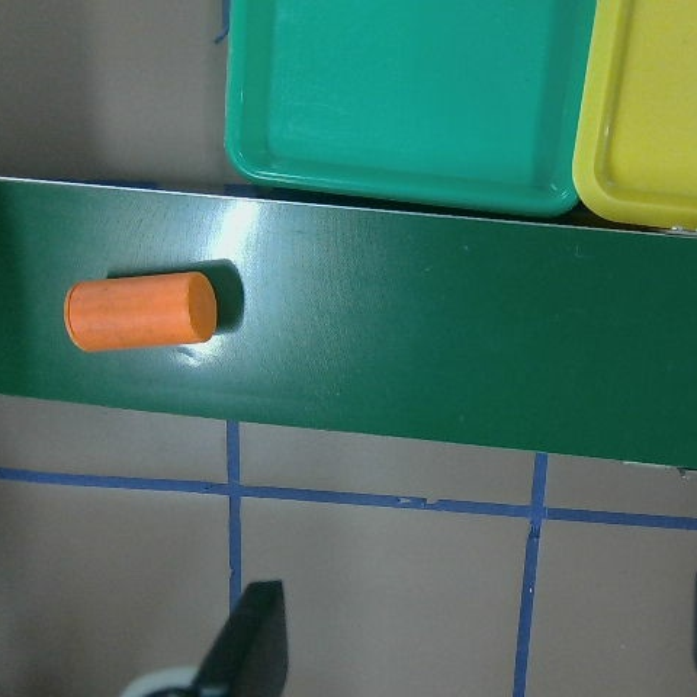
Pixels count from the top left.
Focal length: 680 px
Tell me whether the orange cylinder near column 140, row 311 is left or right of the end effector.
left
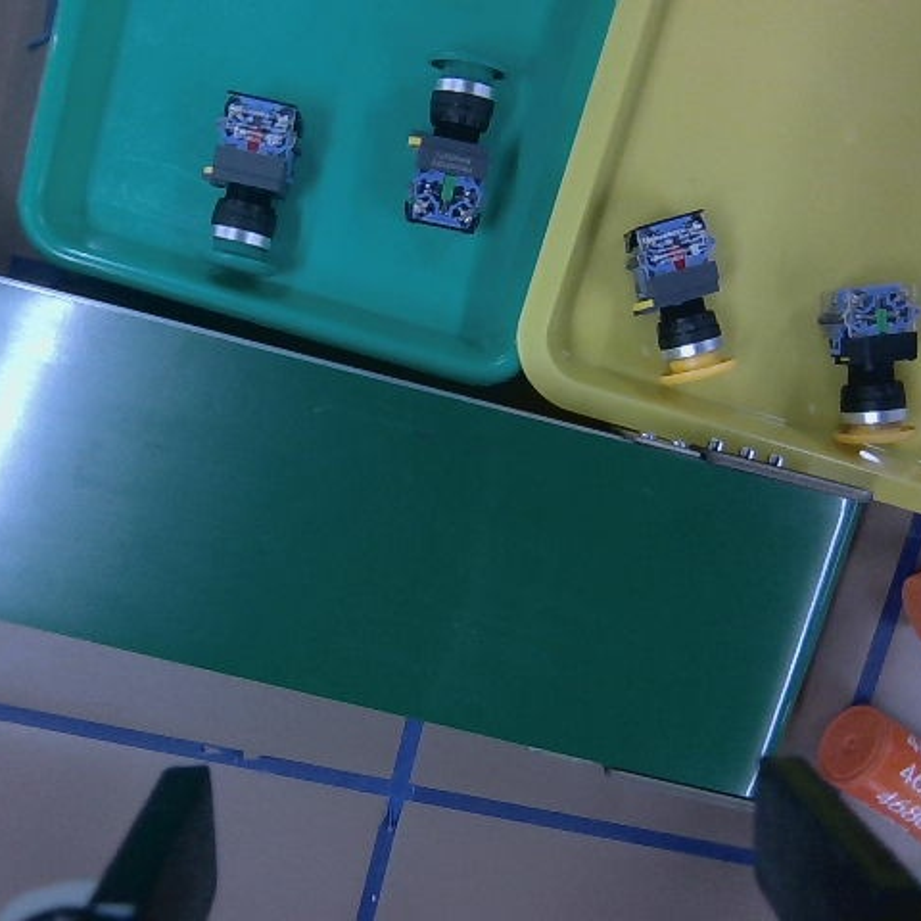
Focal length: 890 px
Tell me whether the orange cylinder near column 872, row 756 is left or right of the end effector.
right
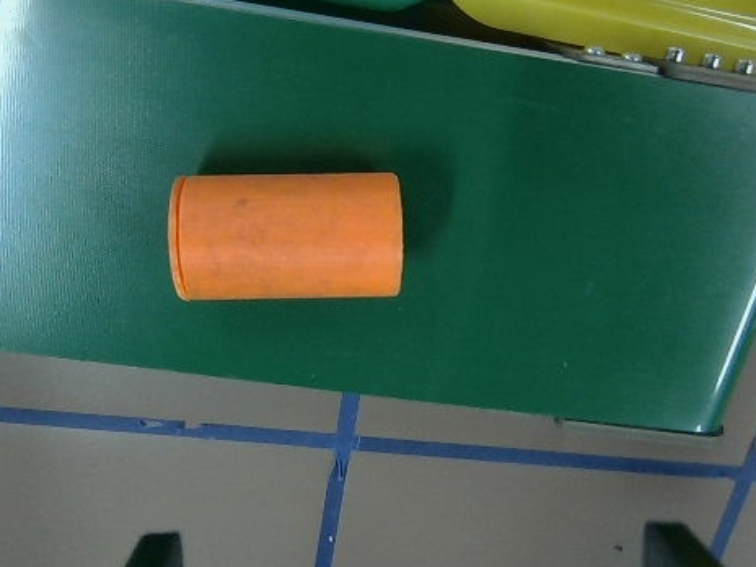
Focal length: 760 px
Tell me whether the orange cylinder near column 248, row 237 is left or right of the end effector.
left
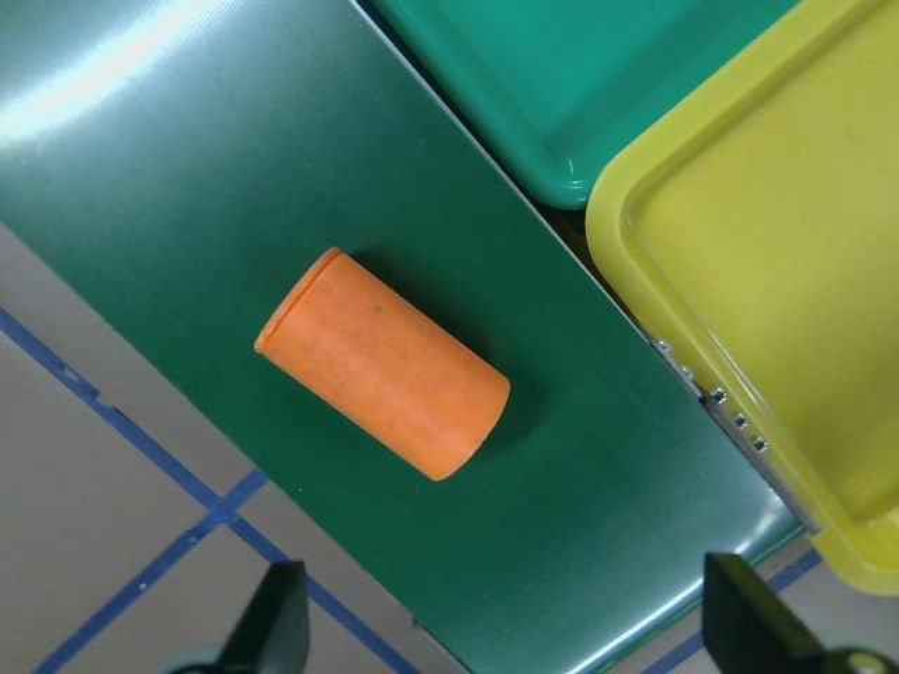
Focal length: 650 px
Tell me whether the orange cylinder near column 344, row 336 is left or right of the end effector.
left
